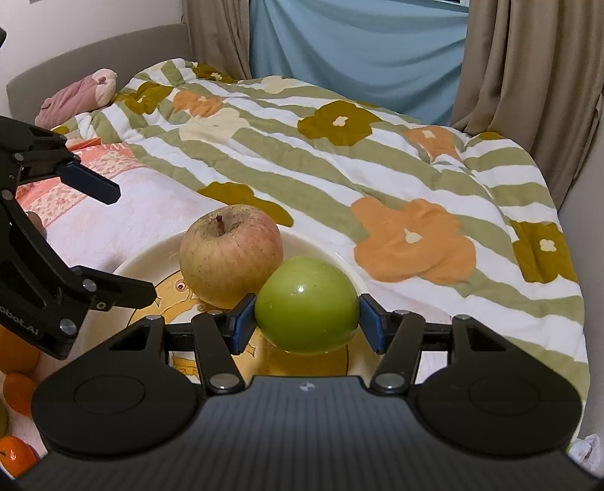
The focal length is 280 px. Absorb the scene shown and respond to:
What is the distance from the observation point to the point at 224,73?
4.544 ft

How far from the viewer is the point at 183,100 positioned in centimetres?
94.2

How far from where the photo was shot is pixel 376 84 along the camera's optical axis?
1196mm

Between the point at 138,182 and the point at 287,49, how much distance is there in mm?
1347

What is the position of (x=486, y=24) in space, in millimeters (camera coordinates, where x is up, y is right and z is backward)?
(735, 631, -624)

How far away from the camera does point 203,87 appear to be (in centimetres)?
108.2

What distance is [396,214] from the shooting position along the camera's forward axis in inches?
22.57

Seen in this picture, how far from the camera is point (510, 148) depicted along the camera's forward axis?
0.70 metres

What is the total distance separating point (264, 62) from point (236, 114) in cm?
76.2

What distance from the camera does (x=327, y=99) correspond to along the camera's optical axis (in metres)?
0.93

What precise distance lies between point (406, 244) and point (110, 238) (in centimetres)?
47.5

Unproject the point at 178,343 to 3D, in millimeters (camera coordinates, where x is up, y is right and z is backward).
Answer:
(-38, -45, -86)

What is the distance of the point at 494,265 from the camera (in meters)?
0.46

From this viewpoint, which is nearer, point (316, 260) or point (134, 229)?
point (316, 260)

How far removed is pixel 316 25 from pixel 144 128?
0.96m

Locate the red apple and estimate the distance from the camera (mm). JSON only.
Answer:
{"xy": [231, 254], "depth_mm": 158}

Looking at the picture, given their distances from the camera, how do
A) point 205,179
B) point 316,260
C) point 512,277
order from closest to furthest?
point 316,260 < point 512,277 < point 205,179

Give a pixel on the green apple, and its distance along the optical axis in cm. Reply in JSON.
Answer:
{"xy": [307, 304], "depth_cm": 11.5}

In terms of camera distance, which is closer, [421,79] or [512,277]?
[512,277]

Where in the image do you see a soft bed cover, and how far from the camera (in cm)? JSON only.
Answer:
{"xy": [378, 170], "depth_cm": 65.4}
